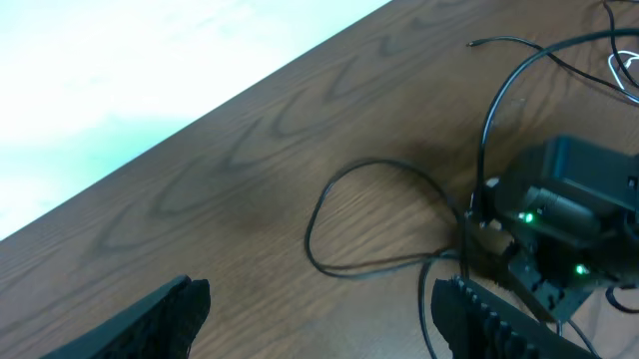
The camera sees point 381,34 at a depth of 23.1 inches.
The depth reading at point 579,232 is 8.4 inches.
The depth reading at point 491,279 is 15.5 inches.
